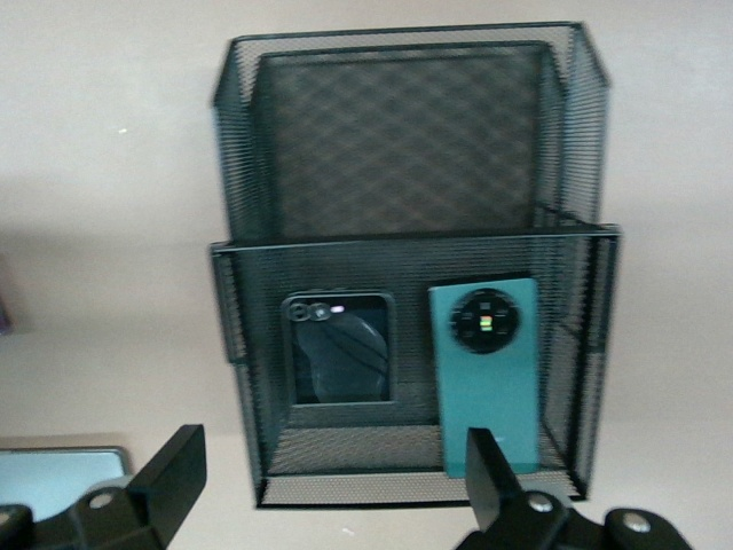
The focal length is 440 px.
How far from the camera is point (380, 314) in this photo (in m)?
0.296

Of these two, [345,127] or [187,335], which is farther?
[187,335]

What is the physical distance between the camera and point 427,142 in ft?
1.290

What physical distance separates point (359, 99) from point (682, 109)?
0.281m

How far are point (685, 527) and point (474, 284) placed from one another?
0.471m

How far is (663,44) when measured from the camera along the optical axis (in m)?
0.368

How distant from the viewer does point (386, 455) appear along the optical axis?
360mm

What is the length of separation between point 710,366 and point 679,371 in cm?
3.1

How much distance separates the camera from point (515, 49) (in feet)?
1.216

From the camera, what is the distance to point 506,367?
29.7 centimetres

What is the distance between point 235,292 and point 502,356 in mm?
182

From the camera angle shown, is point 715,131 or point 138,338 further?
point 138,338

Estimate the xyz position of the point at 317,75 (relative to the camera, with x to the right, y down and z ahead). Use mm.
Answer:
(-44, -173, 378)

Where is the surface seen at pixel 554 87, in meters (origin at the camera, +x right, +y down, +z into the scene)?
(0.150, -0.153, 0.355)

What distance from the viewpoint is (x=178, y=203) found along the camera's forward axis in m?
0.413

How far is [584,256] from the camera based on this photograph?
0.981 feet

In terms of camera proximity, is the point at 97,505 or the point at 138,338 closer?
the point at 97,505
